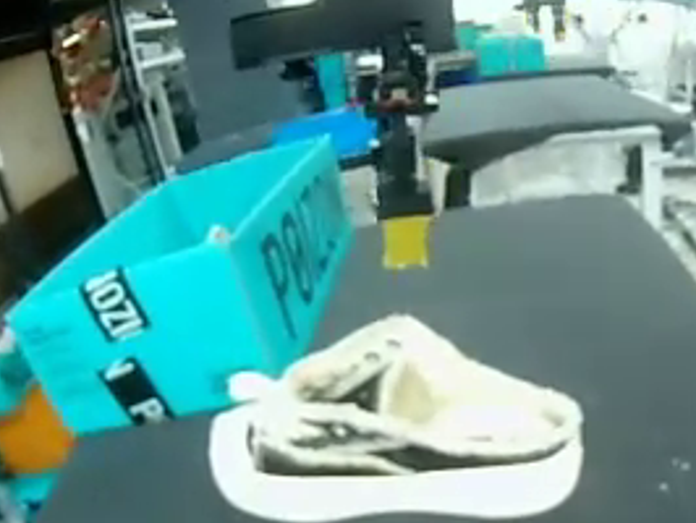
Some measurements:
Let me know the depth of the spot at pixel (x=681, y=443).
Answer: Around 30.8 centimeters
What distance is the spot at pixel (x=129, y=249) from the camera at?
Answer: Around 73.3 centimeters
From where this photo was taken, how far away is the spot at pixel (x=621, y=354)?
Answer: Around 41.5 centimeters
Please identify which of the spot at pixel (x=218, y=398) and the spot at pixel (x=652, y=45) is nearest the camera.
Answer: The spot at pixel (x=218, y=398)
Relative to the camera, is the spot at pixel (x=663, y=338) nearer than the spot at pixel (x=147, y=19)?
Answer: Yes
